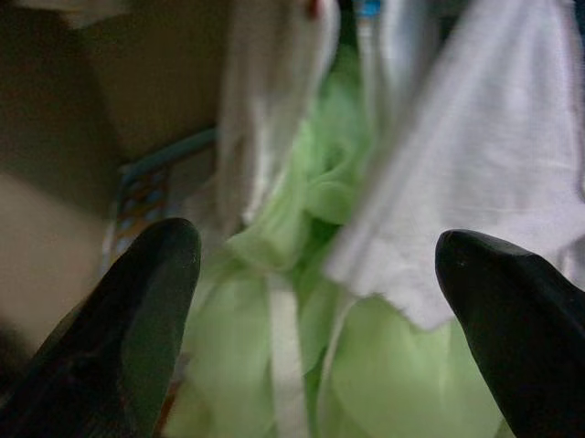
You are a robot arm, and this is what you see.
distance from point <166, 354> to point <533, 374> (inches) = 3
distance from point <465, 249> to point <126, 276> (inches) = 3
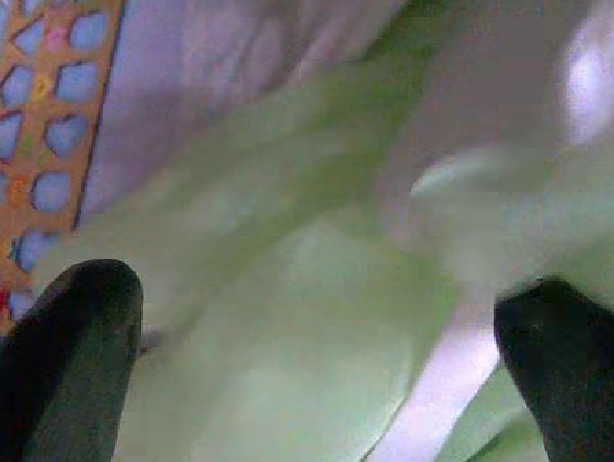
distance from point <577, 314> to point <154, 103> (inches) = 12
